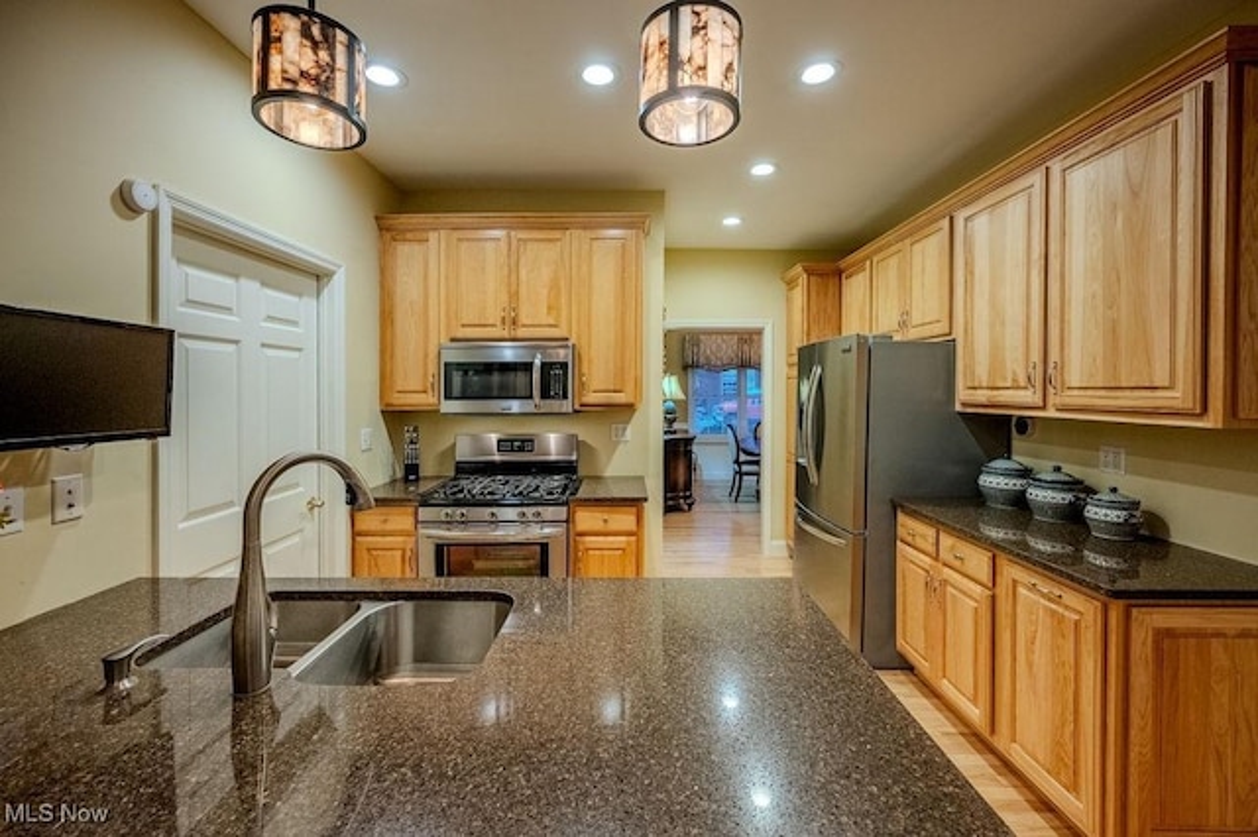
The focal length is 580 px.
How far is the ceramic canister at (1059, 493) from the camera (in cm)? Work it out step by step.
Opposite edges: (1025, 492), (1094, 492)
Physical size ≈ 29.0 cm
Size in the image = 1094 - 1025 = 69 px
Depth = focal length * physical size / size in the image = 580 * 29.0 / 69 = 243.8 cm
